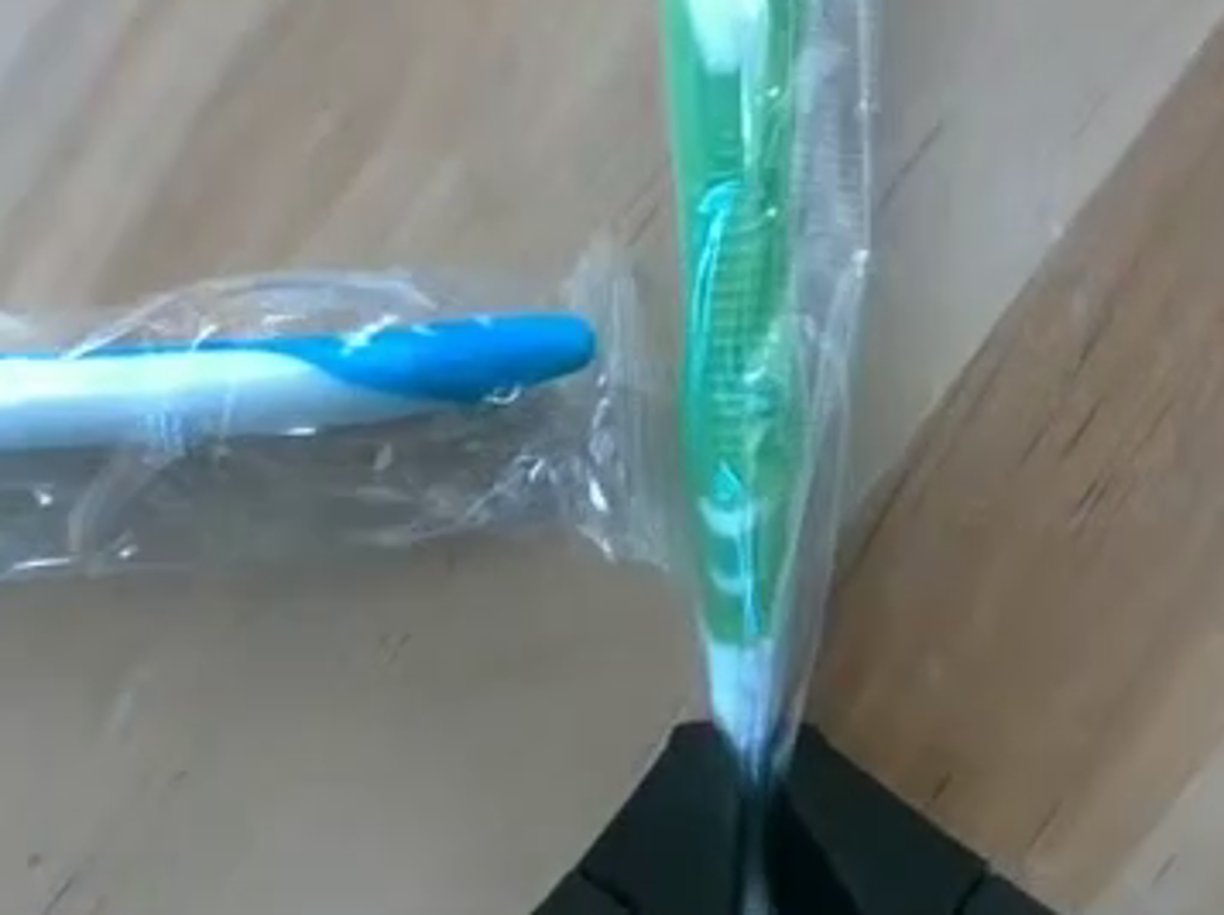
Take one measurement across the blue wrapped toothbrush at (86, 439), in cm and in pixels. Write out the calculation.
Real size ~ 2.0 cm
Endpoints: (82, 315), (91, 569)
Apparent size = sqrt((91 - 82)**2 + (569 - 315)**2) = 254 px
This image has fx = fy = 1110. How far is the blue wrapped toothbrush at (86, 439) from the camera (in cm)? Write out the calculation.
Distance = focal length * real size / apparent size = 1110 * 2.0 / 254 = 8.7 cm
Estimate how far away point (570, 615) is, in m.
0.088
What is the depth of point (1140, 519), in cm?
8.4
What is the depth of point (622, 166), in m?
0.081
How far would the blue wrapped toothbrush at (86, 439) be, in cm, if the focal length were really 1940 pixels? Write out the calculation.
Distance = focal length * real size / apparent size = 1940 * 2.0 / 254 = 15.3 cm
